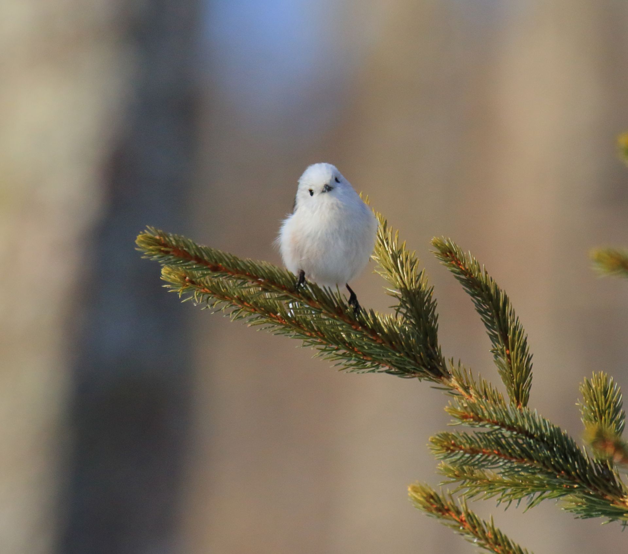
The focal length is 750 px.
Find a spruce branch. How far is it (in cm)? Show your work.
Position in the image: (282, 298)
Edges: (136, 240), (445, 368)
Size in pixels = √((445 − 136)² + (368 − 240)²) = 334 px
Actual size ≈ 17.5 cm
Depth = focal length × actual size / size in pixels = 750 × 17.5 / 334 = 39.3 cm
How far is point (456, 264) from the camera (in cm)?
40.2
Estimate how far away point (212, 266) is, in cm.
37.5
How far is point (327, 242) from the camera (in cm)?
50.2
